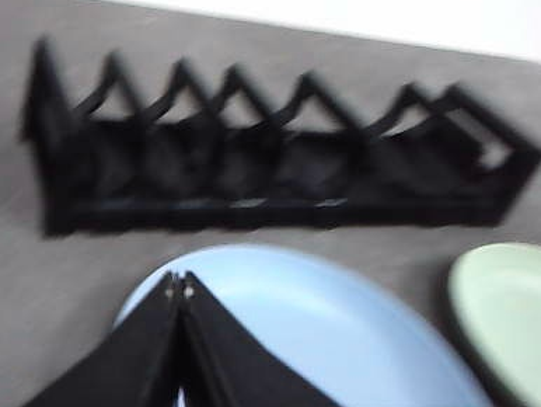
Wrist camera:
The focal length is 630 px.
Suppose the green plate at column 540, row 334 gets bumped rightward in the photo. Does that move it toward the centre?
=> no
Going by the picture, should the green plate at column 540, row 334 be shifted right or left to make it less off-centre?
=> left
